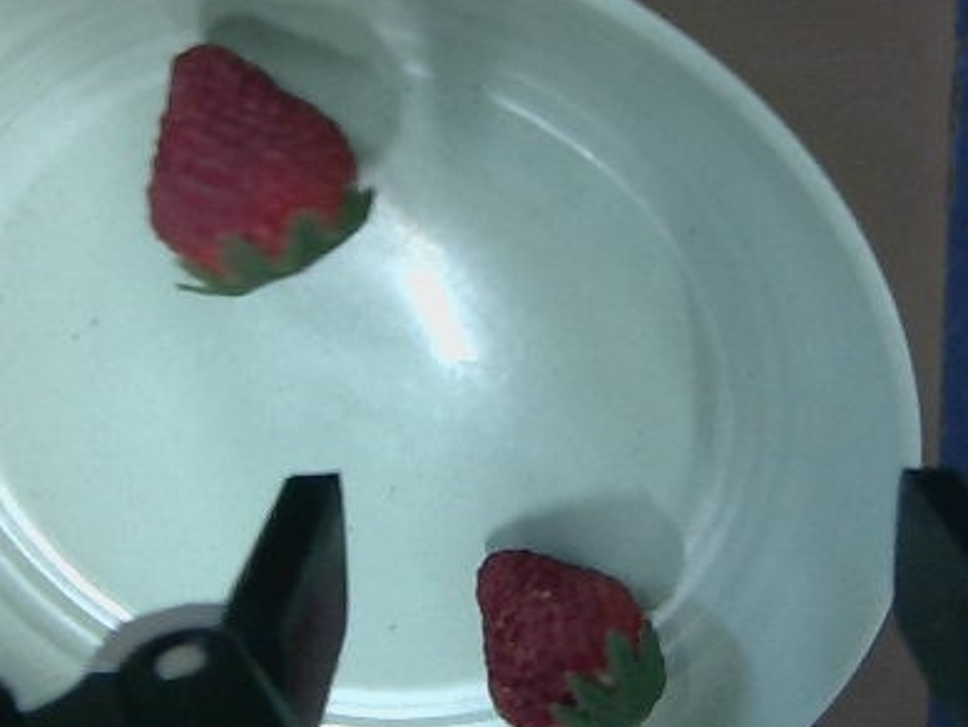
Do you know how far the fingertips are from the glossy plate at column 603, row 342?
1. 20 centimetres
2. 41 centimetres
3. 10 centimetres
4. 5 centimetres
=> 4.
